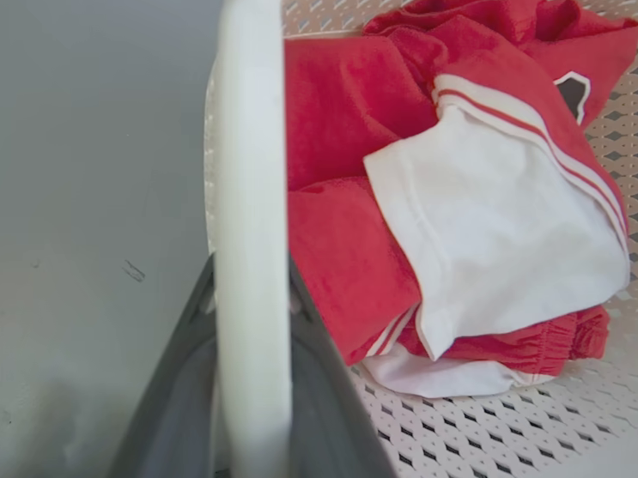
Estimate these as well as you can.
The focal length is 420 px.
Is the surface at (x=351, y=230) nearer the camera than the surface at (x=607, y=347), or is it the reverse? Use a full sentence. Of the surface at (x=351, y=230) and the surface at (x=607, y=347), the camera is closer to the surface at (x=351, y=230).
Is the surface at (x=414, y=400) nearer the camera than the surface at (x=561, y=169), or is it the reverse? Use a full sentence. Of the surface at (x=414, y=400) and the surface at (x=561, y=169), the camera is closer to the surface at (x=561, y=169).
Is the surface at (x=379, y=259) nearer the camera than the surface at (x=543, y=460), or is it the reverse? Use a full sentence. Of the surface at (x=379, y=259) and the surface at (x=543, y=460), the camera is closer to the surface at (x=379, y=259).
depth of the surface at (x=580, y=88)
Use a full sentence. In this image, the depth of the surface at (x=580, y=88) is roughly 22.1 cm.
I want to know how far the surface at (x=543, y=460) is from the surface at (x=414, y=400). Use a full sentence. The segment joining the surface at (x=543, y=460) and the surface at (x=414, y=400) has a length of 5.9 cm.
How far does the surface at (x=607, y=347) sit from the surface at (x=561, y=169)? Use a full sentence. The Euclidean distance from the surface at (x=561, y=169) to the surface at (x=607, y=347) measures 11.8 cm.
